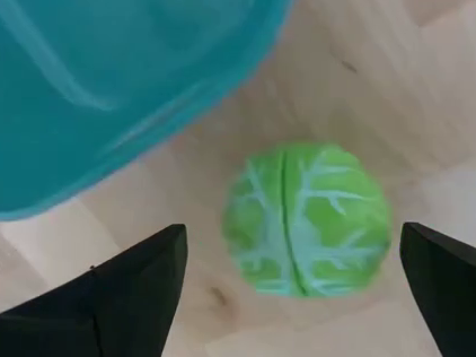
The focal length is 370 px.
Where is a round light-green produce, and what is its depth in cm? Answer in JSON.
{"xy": [307, 215], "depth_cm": 10.4}
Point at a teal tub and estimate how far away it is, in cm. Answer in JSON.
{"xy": [61, 64], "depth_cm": 12.3}
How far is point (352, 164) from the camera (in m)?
0.112
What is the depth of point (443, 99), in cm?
11.9
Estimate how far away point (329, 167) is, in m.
0.108
